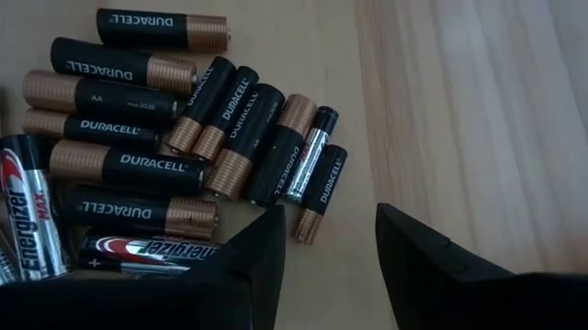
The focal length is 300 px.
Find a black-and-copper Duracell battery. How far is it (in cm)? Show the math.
Pixel: (84, 59)
Opposite edges: (120, 82), (126, 50)
Span in pixels = √((126 − 120)² + (82 − 50)²) = 33 px
Real span ≈ 1.2 cm
Depth = focal length × real span ÷ span in pixels = 300 × 1.2 ÷ 33 = 10.9 cm
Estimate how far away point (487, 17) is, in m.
0.178
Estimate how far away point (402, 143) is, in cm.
14.6
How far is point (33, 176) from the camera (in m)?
0.097
